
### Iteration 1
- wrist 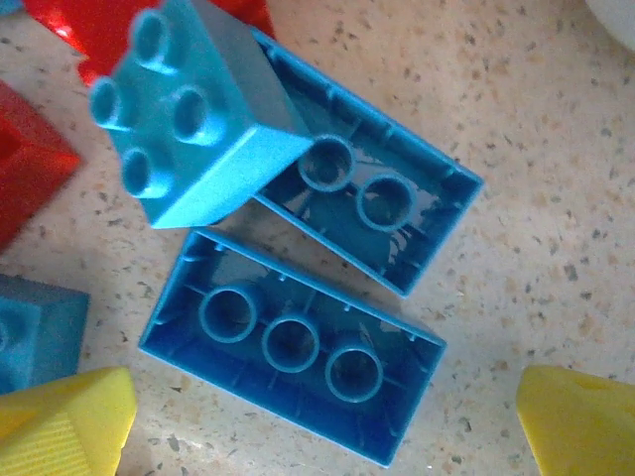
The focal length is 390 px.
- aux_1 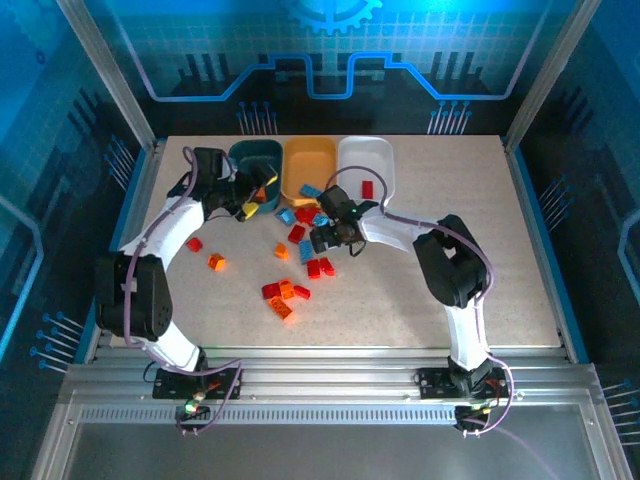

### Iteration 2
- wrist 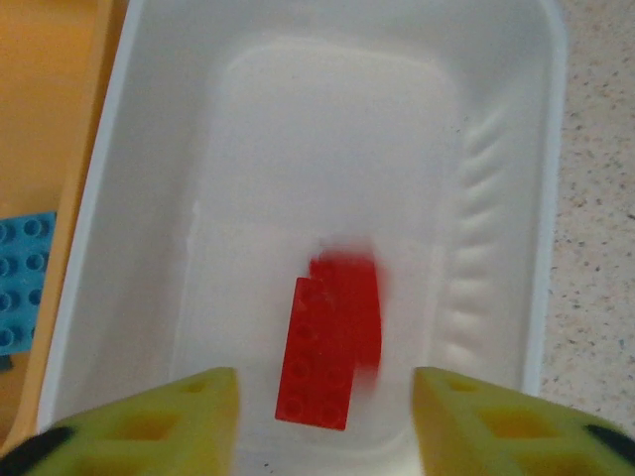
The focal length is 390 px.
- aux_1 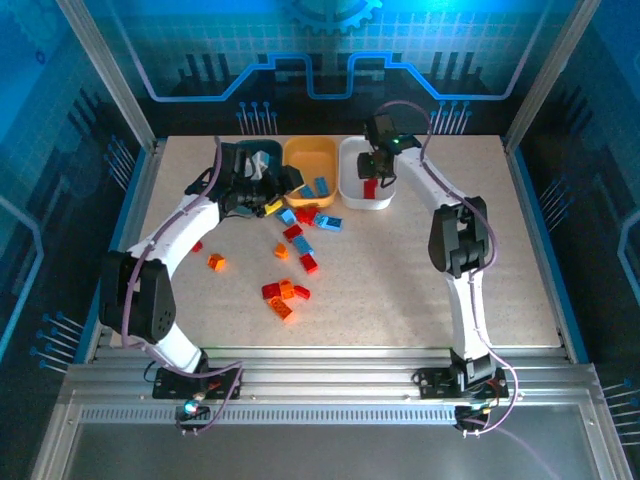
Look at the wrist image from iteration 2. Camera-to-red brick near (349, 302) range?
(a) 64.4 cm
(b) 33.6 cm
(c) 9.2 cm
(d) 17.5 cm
d
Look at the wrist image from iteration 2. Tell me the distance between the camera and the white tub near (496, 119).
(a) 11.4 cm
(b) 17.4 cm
b
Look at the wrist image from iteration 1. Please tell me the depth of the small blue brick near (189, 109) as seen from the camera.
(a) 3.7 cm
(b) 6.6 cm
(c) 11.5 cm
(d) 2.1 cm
b
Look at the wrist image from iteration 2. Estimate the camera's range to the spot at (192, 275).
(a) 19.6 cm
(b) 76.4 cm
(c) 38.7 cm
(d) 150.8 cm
a
